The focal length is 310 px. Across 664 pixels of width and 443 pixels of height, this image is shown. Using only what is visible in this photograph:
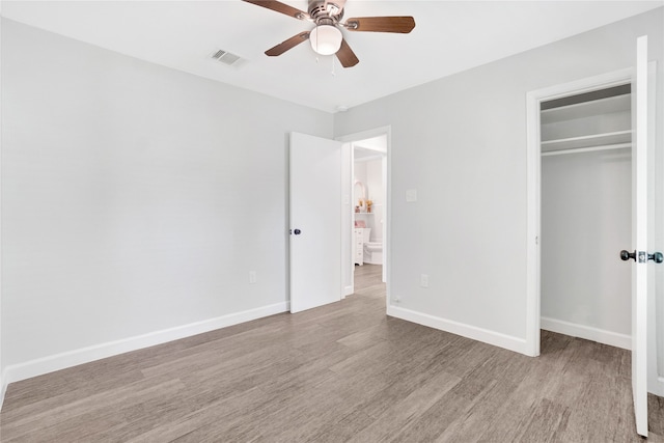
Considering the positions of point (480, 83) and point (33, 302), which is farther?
point (480, 83)

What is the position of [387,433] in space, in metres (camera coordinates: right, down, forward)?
(0.30, 1.13, 1.67)

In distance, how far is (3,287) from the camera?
2152mm

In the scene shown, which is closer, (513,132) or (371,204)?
(513,132)

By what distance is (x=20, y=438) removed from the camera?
165 centimetres

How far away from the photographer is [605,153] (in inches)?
109

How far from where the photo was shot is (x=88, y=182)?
249 centimetres

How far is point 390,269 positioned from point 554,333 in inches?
65.7

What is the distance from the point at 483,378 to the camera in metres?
2.23

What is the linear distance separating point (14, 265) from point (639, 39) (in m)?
4.08

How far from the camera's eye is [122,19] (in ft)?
7.22

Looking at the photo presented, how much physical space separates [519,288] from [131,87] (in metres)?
3.73

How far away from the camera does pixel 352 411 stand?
73.3 inches

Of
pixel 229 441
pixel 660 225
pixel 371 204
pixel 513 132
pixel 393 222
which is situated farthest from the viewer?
pixel 371 204

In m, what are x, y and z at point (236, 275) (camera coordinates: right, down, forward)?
(-1.02, 0.58, 3.34)

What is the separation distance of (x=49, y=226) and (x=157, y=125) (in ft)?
3.81

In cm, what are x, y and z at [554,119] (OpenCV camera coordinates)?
(214, -98, 302)

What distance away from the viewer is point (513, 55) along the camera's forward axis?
266cm

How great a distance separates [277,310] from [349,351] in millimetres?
1280

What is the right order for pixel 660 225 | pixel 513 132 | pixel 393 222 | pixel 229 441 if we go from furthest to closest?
pixel 393 222 → pixel 513 132 → pixel 660 225 → pixel 229 441

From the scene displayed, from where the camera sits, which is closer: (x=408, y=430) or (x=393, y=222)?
(x=408, y=430)

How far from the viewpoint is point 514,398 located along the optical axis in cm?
198

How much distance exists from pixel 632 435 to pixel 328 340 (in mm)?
2031
